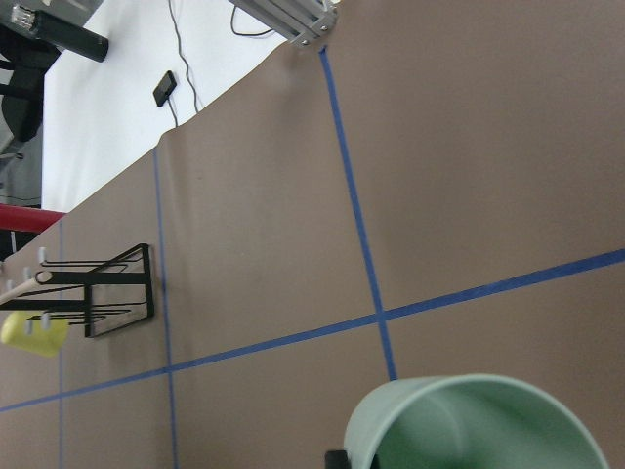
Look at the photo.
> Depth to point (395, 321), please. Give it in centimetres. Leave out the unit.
48.1
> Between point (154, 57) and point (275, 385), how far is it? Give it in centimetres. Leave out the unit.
86.9
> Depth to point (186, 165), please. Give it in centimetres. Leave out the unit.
76.5
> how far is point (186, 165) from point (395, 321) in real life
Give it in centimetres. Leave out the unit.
46.6
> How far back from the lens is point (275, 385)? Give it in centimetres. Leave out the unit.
58.1
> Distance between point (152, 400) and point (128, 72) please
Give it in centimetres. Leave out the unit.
83.4
